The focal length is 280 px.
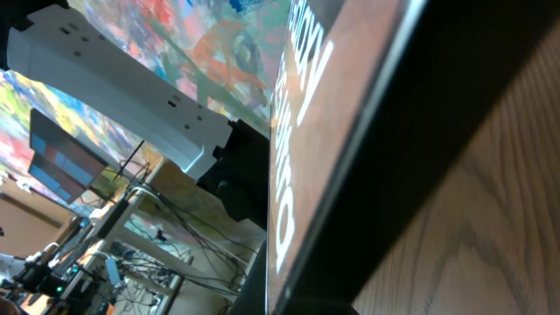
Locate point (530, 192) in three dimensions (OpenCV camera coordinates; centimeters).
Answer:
(20.6, 3.0, 22.8)

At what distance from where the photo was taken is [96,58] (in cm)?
25.1

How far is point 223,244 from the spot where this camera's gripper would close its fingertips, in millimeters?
1668

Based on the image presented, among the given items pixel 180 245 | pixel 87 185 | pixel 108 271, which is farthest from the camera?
pixel 180 245

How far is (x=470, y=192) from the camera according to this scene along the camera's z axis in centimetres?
26.4

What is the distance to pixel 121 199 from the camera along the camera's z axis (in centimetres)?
131.7

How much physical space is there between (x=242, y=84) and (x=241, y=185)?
736 millimetres

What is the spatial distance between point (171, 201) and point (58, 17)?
136.9 cm

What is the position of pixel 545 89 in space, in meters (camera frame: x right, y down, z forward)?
(0.262, -0.065, 0.275)

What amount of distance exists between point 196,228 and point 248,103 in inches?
36.92

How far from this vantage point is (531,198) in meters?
0.226

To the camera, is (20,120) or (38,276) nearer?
(38,276)

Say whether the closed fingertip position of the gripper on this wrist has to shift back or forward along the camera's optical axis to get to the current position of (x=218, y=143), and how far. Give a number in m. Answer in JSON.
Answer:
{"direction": "forward", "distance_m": 0.207}

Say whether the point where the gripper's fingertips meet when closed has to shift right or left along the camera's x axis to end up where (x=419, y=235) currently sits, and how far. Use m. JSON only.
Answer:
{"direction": "right", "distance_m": 0.137}

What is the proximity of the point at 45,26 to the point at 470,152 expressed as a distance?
408 millimetres

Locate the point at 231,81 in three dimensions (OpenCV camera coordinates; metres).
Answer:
(-0.161, -0.260, 0.992)

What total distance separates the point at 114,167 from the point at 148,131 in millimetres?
1344

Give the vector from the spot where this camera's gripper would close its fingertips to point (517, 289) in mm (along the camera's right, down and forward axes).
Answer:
(168, 58, 102)

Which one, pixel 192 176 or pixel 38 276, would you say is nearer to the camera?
pixel 192 176

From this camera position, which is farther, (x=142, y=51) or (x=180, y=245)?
(x=180, y=245)

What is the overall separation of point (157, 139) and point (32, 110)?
1.308 meters

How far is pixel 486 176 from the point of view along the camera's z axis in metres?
0.262

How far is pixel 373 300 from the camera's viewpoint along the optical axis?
26.4 cm

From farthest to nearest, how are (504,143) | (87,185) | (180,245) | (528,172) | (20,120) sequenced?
(180,245), (20,120), (87,185), (504,143), (528,172)

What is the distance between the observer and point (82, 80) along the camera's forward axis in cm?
24.7

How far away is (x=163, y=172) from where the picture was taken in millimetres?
1410

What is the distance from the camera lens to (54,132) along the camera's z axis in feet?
4.220
